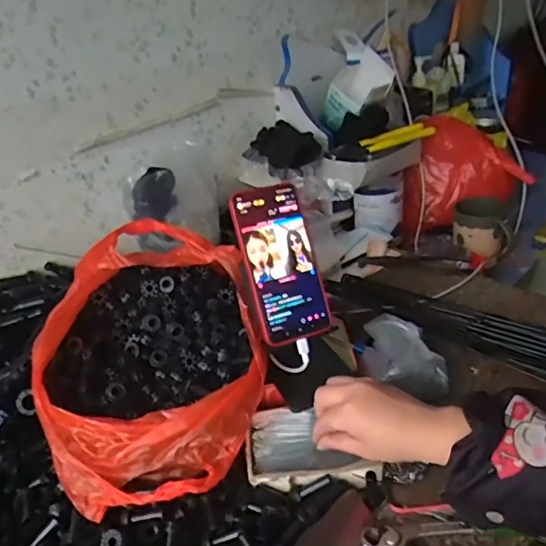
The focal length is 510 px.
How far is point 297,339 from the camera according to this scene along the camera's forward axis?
0.535m

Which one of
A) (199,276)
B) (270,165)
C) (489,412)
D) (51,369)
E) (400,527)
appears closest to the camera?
(489,412)

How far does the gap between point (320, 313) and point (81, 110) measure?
45.1cm

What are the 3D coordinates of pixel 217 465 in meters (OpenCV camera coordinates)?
(-0.050, 0.176, 0.473)

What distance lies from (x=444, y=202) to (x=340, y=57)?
13.65 inches

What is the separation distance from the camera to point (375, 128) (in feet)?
3.099

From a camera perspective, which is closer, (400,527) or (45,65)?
(400,527)

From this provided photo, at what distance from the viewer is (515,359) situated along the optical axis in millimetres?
604

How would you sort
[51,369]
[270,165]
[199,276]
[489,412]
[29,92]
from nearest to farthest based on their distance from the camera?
[489,412]
[51,369]
[199,276]
[29,92]
[270,165]

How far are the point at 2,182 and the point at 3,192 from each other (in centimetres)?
1.3

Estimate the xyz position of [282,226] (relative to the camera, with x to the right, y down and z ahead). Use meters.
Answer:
(0.010, -0.049, 0.539)

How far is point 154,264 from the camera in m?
0.551

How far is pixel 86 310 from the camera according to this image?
579mm

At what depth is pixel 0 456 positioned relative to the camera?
1.651 feet

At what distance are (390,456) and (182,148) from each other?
51.0 cm

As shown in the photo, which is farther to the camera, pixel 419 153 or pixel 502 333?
pixel 419 153

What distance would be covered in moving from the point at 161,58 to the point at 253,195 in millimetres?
375

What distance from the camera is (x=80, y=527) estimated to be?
442 mm

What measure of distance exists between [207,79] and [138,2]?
159 mm

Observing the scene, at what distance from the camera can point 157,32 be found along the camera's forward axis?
2.477ft

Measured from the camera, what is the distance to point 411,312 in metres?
0.704

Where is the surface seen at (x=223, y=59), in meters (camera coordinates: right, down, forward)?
(-0.082, -0.357, 0.855)

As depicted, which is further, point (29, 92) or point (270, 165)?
point (270, 165)
